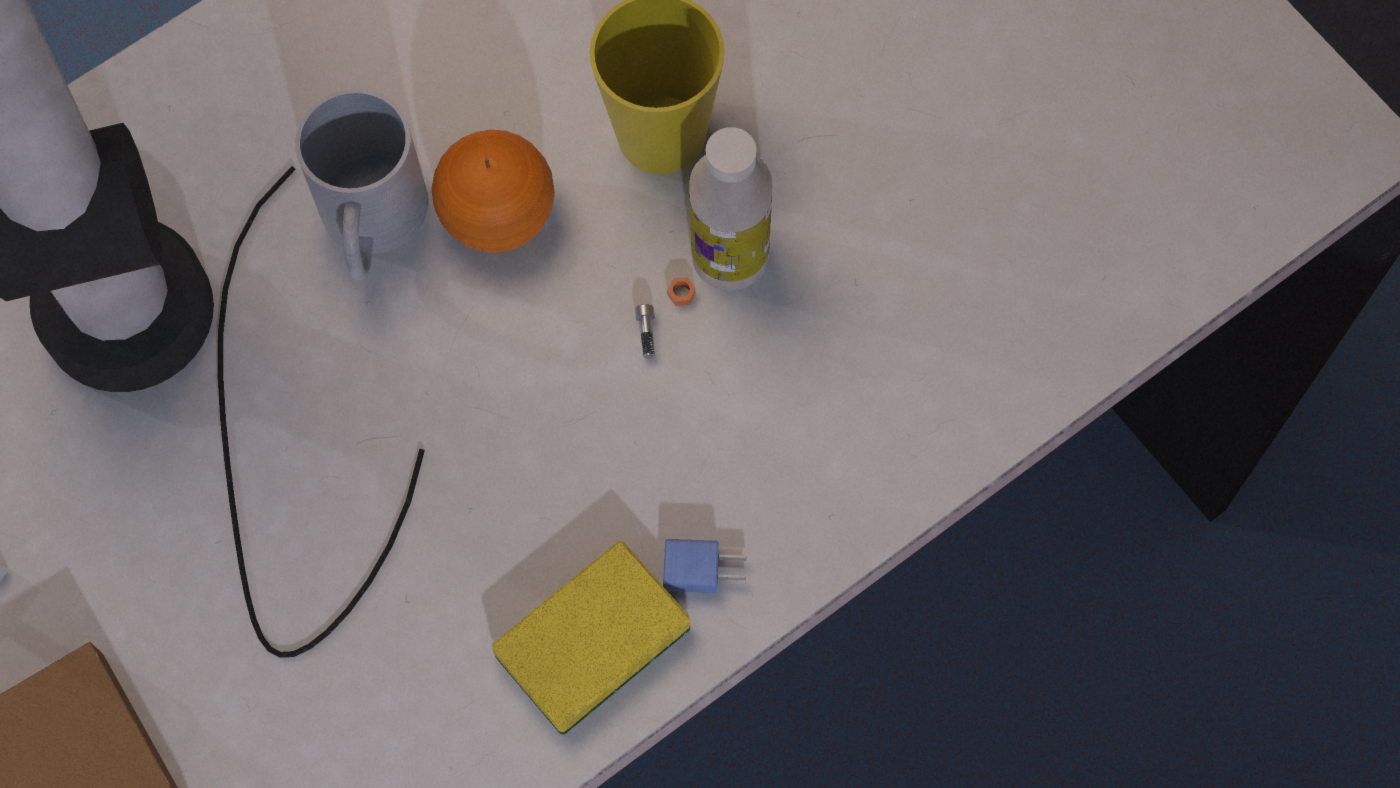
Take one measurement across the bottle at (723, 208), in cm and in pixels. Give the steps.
Actual size ≈ 4.9 cm
Edge pixels: (690, 208), (770, 208)
Size in the image = 770 − 690 = 80 px
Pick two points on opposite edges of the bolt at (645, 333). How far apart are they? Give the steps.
Actual size ≈ 3.4 cm
Edge pixels: (645, 304), (645, 357)
Size in the image = 357 − 304 = 53 px
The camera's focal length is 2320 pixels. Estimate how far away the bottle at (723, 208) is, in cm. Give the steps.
Distance = focal length × actual size / size in the image = 2320 × 4.9 / 80 = 142.1 cm
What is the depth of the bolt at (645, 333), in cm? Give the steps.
Distance = focal length × actual size / size in the image = 2320 × 3.4 / 53 = 148.8 cm
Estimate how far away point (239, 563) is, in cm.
144.1
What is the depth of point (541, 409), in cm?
147.8
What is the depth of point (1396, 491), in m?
2.284
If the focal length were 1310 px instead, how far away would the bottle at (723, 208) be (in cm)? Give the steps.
Distance = focal length × actual size / size in the image = 1310 × 4.9 / 80 = 80.2 cm
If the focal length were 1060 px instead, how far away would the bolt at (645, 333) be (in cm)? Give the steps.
Distance = focal length × actual size / size in the image = 1060 × 3.4 / 53 = 68.0 cm
